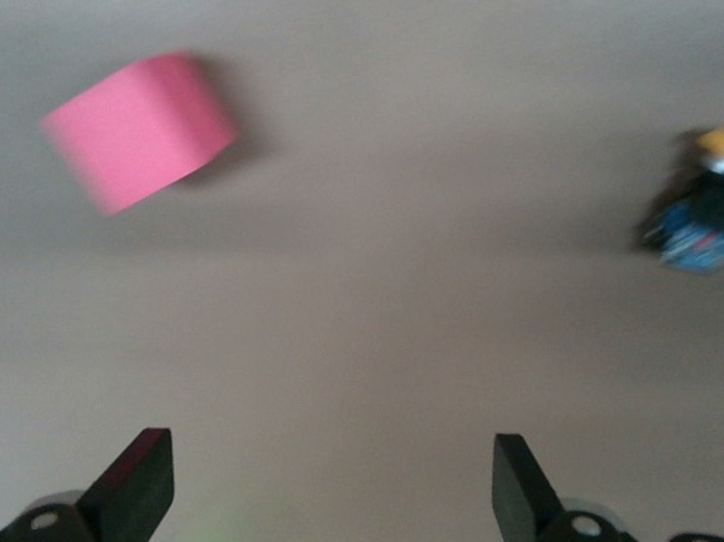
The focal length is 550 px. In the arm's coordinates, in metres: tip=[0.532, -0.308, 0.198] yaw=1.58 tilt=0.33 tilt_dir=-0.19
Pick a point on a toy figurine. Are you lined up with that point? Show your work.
Toy figurine: at (710, 200)
Going straight down, the gripper lands at: (371, 226)
Gap right in the image ≈ 0.195 m
Gap up in the image ≈ 0.024 m
Image right, in the arm's axes = (cos(yaw), sin(yaw)) = (cos(1.58), sin(1.58)) = (-0.009, 1.000)
Image up, in the arm's axes = (-sin(yaw), cos(yaw)) = (-1.000, -0.009)
Move = gap right × image right + gap up × image up = 0.195 × (-0.009, 1.000) + 0.024 × (-1.000, -0.009) = (-0.026, 0.195) m
Goal = tip + move = (0.532, -0.308) + (-0.026, 0.195) = (0.506, -0.113) m
Length of the move = √((-0.026)² + 0.195²) = 0.197 m
Lined up (within 0.02 m)? 0.197 ≥ 0.02, so no
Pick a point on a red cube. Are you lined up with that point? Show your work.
Red cube: at (138, 131)
Going straight down, the gripper lands at: (371, 226)
Gap right in the image ≈ -0.112 m
Gap up in the image ≈ 0.074 m
Image right, in the arm's axes = (cos(yaw), sin(yaw)) = (cos(1.58), sin(1.58)) = (-0.009, 1.000)
Image up, in the arm's axes = (-sin(yaw), cos(yaw)) = (-1.000, -0.009)
Move = gap right × image right + gap up × image up = -0.112 × (-0.009, 1.000) + 0.074 × (-1.000, -0.009) = (-0.073, -0.113) m
Goal = tip + move = (0.532, -0.308) + (-0.073, -0.113) = (0.459, -0.421) m
Length of the move = √((-0.073)² + (-0.113)²) = 0.135 m
Lined up (within 0.02 m)? 0.135 ≥ 0.02, so no
